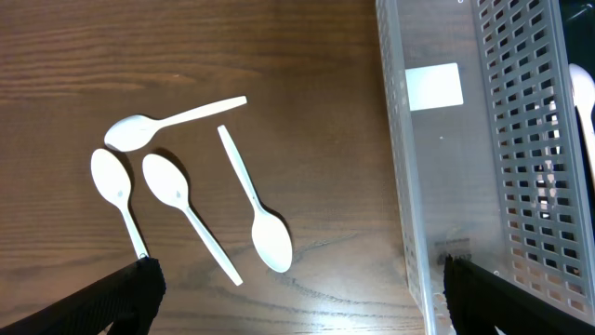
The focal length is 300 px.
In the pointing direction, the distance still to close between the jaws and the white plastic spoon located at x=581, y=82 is 24.3 centimetres.
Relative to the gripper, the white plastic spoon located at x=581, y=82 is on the right.
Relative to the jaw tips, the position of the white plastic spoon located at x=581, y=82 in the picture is higher.
